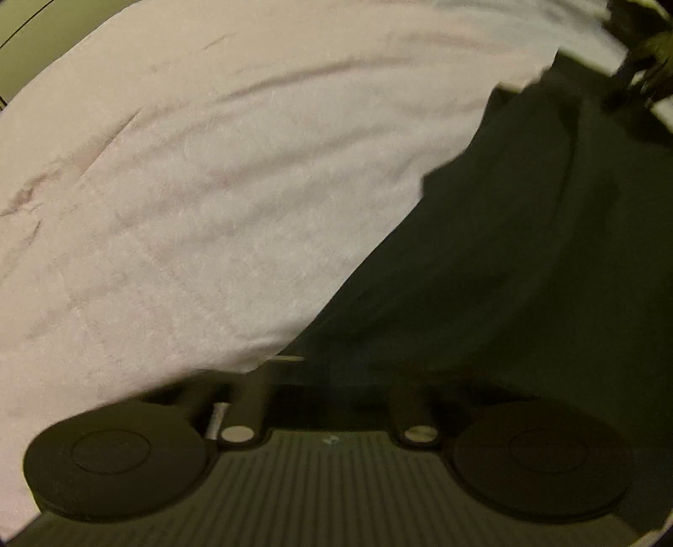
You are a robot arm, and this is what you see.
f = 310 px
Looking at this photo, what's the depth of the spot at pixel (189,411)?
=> 6.8 centimeters
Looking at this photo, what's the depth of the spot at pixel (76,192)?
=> 19.9 centimeters
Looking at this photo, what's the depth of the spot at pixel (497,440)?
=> 5.8 centimeters
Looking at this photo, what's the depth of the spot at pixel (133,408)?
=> 6.4 centimeters
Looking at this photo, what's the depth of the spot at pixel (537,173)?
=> 19.1 centimeters
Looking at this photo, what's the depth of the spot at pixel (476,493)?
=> 4.5 centimeters
